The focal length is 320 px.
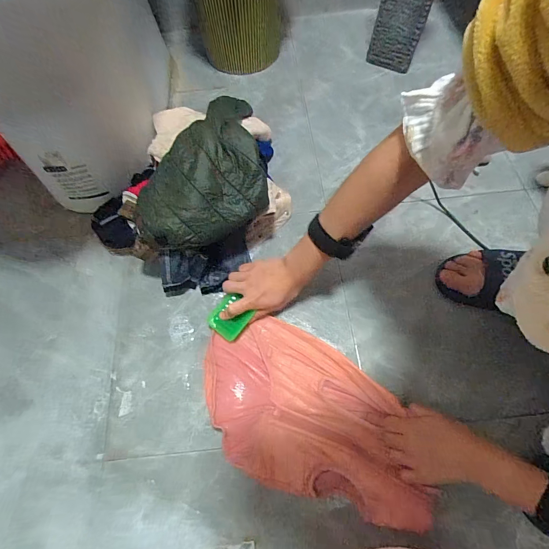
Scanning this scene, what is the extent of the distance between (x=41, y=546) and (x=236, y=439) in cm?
28.6

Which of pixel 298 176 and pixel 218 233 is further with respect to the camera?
pixel 298 176

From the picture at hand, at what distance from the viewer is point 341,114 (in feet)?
2.503

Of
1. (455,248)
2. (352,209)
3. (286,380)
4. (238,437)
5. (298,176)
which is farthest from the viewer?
(298,176)

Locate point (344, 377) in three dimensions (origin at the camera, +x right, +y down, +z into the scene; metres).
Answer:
(0.108, 0.158, 0.497)

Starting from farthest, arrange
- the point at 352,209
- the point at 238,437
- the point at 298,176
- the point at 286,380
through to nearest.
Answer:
the point at 298,176, the point at 286,380, the point at 238,437, the point at 352,209

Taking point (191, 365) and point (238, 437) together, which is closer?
point (238, 437)

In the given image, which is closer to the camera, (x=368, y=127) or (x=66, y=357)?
(x=66, y=357)

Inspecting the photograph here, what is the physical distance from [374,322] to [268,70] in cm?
68.2

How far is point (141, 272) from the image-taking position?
1.961 feet

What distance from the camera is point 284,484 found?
432mm

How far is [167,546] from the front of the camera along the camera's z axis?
42.9 cm

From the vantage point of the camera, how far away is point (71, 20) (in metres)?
0.594

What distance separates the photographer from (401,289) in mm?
565

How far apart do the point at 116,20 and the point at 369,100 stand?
569 millimetres

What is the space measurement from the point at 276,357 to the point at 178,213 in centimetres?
26.9

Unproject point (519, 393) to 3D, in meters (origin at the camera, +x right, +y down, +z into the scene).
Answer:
(0.363, 0.177, 0.480)

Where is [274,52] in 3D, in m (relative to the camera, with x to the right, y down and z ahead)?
(0.001, -0.679, 0.989)

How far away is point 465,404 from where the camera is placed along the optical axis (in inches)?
19.06

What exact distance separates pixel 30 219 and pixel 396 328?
2.339 feet

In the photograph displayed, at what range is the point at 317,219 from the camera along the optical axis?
0.451 meters

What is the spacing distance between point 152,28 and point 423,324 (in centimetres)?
87.0

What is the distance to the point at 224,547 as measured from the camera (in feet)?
1.408
